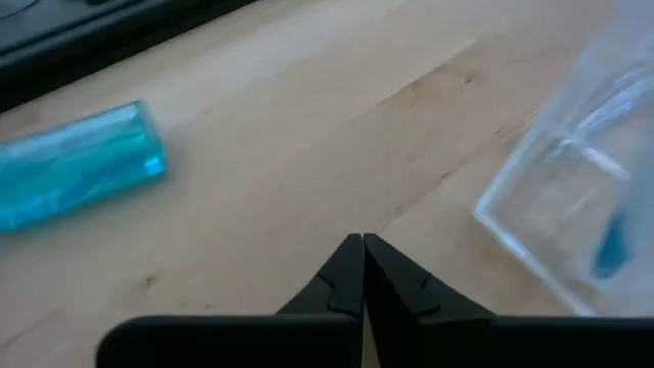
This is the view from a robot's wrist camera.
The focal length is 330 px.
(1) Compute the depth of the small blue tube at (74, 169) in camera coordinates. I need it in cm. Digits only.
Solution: 12.5
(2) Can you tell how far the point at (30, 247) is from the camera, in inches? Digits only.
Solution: 4.7
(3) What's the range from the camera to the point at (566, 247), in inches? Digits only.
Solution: 4.2
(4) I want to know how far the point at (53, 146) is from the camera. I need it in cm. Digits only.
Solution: 12.7
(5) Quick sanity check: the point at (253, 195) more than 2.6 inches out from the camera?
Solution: Yep
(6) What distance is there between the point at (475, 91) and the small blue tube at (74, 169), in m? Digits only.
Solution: 0.169
